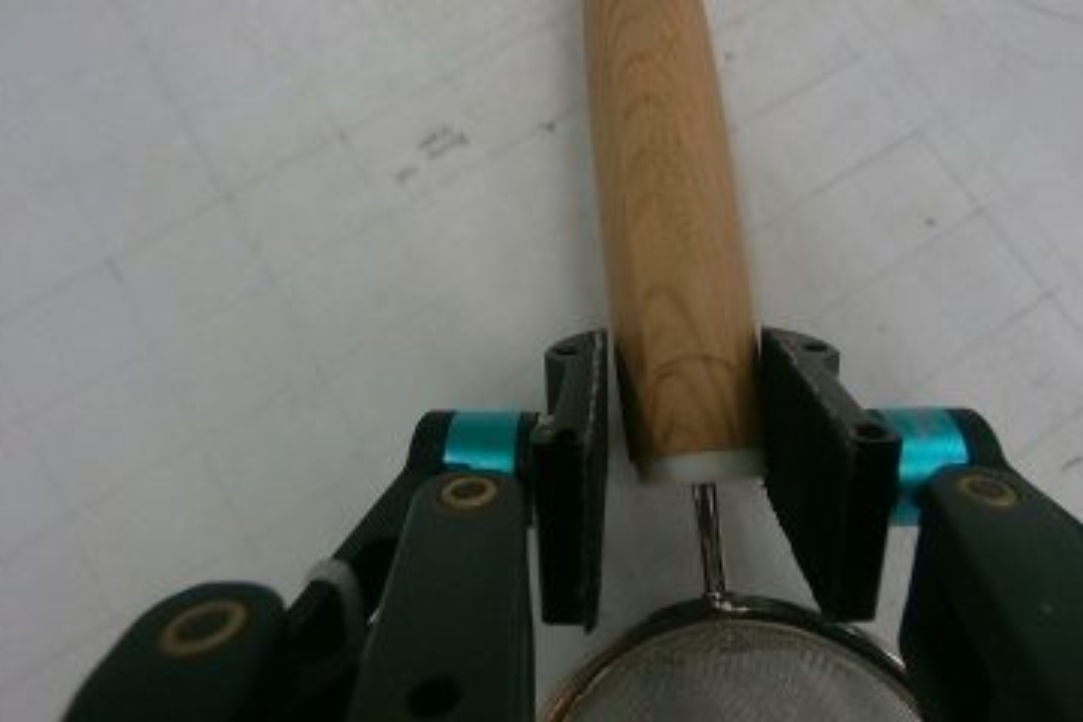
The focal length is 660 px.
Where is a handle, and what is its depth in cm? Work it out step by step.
Position in the image: (663, 163)
Endpoints: (606, 246), (738, 231)
Apparent size = sqrt((738 - 606)^2 + (246 - 231)^2) = 133 px
Actual size ≈ 2.2 cm
Depth = focal length * actual size / apparent size = 660 * 2.2 / 133 = 10.9 cm
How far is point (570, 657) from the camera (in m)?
0.101
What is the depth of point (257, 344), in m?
0.112
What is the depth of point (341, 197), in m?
0.118
